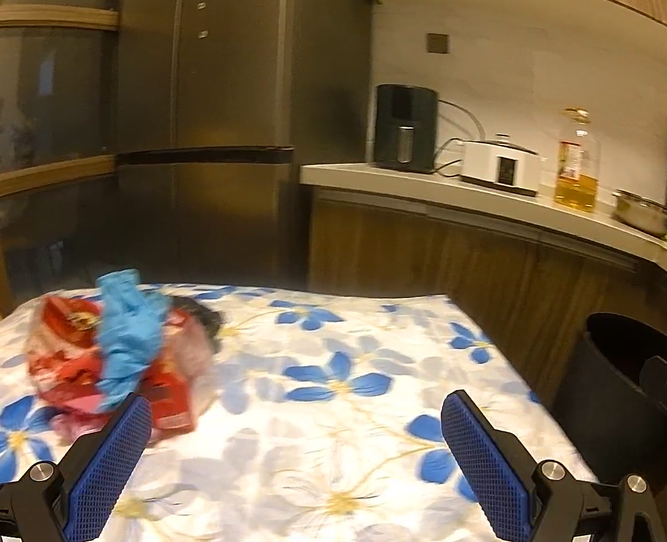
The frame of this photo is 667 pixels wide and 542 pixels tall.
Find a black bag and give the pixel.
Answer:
(201, 316)

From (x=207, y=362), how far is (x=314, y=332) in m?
0.166

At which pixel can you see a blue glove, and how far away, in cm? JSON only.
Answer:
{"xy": [127, 327], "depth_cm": 20.3}

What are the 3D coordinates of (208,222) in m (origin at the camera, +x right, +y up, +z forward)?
(-0.354, 0.144, 0.960)

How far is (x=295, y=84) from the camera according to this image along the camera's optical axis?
814 millimetres

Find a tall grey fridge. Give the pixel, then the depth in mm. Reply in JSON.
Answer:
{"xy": [229, 99], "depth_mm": 814}

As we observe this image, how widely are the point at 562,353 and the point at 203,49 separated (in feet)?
4.177

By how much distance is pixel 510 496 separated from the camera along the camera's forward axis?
63 millimetres

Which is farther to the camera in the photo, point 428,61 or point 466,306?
point 428,61

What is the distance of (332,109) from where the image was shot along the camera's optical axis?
1041 mm

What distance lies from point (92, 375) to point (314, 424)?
0.579 ft

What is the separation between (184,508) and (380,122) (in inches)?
46.20

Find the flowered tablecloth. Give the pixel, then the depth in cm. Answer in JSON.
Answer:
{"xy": [326, 498], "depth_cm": 19.8}

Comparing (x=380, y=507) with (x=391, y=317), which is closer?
(x=380, y=507)

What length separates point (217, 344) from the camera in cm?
35.7

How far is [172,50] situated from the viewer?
0.827m

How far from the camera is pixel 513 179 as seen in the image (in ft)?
3.070

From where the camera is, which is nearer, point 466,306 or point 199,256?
point 466,306

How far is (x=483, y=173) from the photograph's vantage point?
38.35 inches

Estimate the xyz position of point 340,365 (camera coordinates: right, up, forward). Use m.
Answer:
(0.008, -0.095, 0.348)

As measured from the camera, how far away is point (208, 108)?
2.770ft
